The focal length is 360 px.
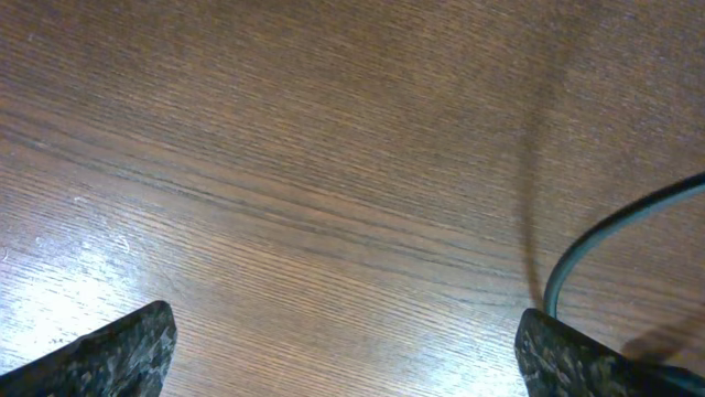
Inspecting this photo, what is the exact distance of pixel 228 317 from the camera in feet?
0.602

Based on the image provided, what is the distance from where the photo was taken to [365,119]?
6.45 inches

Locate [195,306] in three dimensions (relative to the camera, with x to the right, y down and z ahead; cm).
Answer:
(-8.1, 5.5, 18.3)

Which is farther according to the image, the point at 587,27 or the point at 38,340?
the point at 38,340

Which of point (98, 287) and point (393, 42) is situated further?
point (98, 287)

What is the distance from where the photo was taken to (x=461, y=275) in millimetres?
177

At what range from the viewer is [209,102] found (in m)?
0.164

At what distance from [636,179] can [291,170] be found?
0.162 metres

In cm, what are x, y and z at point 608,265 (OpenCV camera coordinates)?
(12.5, 3.2, 17.4)

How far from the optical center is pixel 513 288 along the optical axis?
6.99 inches

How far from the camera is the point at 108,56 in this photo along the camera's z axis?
161mm

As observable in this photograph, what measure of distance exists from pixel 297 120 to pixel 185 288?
10.2 cm

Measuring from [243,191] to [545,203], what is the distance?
144 mm

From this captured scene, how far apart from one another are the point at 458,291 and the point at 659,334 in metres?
0.106

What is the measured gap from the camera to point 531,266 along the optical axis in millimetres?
175

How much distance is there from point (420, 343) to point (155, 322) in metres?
0.136

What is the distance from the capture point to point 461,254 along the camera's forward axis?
0.175 m

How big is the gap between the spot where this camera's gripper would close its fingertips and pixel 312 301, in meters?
0.090

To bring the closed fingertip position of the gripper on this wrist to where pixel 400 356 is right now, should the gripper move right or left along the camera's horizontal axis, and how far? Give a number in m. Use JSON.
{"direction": "right", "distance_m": 0.025}

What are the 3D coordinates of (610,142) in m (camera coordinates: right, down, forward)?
(0.118, -0.026, 0.163)

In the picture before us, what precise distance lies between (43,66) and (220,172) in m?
0.093

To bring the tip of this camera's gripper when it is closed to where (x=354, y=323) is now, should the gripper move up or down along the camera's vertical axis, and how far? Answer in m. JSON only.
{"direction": "down", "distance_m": 0.030}

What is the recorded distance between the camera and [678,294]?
0.177m

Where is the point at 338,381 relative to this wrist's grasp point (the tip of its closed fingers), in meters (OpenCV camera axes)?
(-0.007, 0.063, 0.094)
